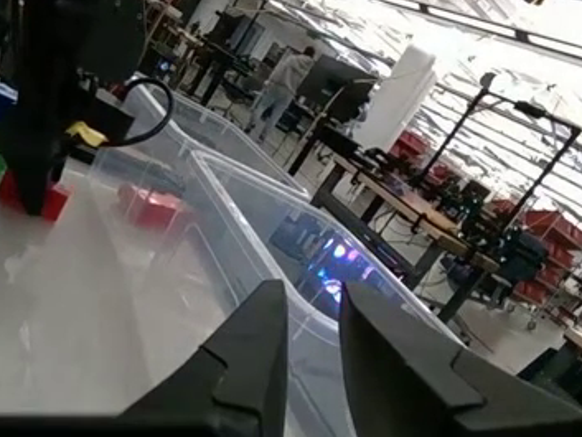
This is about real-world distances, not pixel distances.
As the crow flies, point (472, 251) to point (104, 122) is 326.1 cm.
Point (323, 139) is at a depth of 389.9 cm.
Of point (533, 426) and point (472, 251), the one nearer the lens is point (533, 426).
The scene depth at point (393, 426) is 7.4 cm.
From the viewpoint of this photo, point (101, 195) is 66.8 cm away.
Along the camera's viewing axis, point (228, 175) is 48.9 cm out.
The Euclidean distance from point (323, 139) to point (533, 426) measures 390.4 cm.
The estimated distance from point (228, 175) to point (101, 195) is 25.6 cm.
